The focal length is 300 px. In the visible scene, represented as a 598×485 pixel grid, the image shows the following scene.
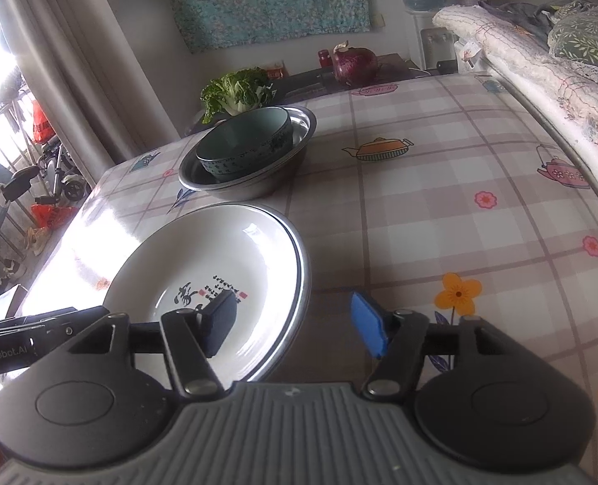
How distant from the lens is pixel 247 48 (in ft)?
5.751

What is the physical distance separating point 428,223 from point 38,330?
286 millimetres

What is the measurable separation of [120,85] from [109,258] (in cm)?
159.0

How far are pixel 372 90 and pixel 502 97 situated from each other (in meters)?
0.206

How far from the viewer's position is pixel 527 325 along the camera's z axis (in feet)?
0.514

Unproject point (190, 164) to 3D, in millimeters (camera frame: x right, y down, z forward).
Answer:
(-130, -92, 347)

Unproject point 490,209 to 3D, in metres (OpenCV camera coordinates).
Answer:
(0.163, -0.026, 0.226)

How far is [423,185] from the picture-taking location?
269mm

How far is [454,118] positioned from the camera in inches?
12.76

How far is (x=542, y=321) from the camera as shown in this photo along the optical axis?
0.503 feet

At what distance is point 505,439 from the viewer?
0.121ft

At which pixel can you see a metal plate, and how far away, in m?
[302,303], 0.185 m

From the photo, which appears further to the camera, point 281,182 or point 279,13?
point 279,13

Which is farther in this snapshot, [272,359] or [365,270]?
[365,270]

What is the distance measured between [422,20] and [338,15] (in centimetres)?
53.7

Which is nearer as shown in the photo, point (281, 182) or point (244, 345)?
point (244, 345)

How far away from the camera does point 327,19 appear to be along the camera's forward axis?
5.124ft

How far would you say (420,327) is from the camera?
8.3cm
